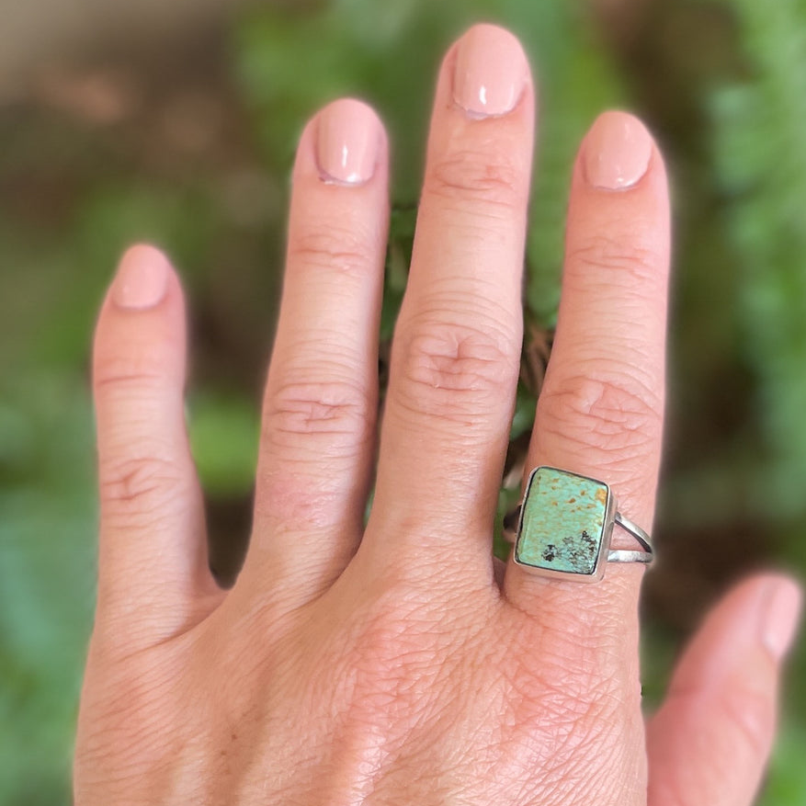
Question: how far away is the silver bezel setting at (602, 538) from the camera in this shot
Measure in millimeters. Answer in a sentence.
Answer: The distance from the camera to the silver bezel setting at (602, 538) is 188 millimeters.

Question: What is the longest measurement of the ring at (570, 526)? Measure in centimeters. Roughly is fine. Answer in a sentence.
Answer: In real life, the ring at (570, 526) is about 2 centimeters long.

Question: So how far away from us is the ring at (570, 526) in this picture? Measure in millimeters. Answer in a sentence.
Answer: The depth of the ring at (570, 526) is 188 millimeters.

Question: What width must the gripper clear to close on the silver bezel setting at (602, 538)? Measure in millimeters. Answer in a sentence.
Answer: The estimated width of the silver bezel setting at (602, 538) is 13 millimeters.

